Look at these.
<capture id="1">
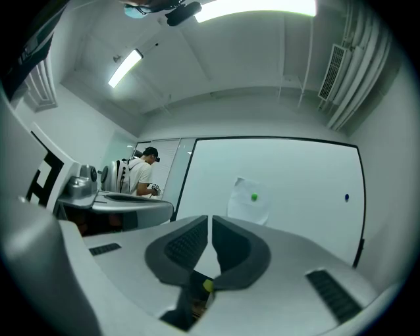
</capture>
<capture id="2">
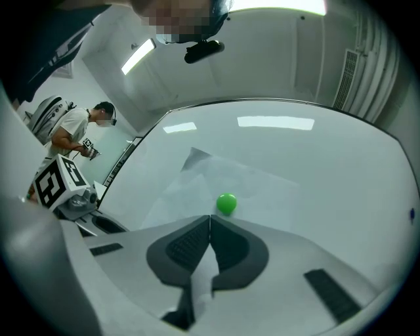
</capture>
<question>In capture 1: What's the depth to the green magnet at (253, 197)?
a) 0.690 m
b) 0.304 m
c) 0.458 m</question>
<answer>c) 0.458 m</answer>
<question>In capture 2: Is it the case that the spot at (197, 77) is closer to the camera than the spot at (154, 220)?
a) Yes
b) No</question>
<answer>b) No</answer>
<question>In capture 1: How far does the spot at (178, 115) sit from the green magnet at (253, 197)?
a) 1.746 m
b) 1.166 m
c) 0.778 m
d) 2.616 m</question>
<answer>d) 2.616 m</answer>
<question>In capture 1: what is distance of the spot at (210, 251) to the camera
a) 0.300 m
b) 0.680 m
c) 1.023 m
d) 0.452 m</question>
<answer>d) 0.452 m</answer>
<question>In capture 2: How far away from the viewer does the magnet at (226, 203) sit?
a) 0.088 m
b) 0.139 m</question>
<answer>b) 0.139 m</answer>
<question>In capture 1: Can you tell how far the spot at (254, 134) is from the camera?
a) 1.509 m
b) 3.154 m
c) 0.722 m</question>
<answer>a) 1.509 m</answer>
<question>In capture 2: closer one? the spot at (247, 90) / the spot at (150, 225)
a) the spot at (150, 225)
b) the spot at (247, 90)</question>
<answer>a) the spot at (150, 225)</answer>
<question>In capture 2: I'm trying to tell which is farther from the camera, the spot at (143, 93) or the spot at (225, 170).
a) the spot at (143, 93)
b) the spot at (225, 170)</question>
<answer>a) the spot at (143, 93)</answer>
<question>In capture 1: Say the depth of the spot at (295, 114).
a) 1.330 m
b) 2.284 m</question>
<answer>a) 1.330 m</answer>
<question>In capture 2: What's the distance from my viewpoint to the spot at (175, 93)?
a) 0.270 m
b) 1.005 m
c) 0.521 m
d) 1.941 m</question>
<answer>d) 1.941 m</answer>
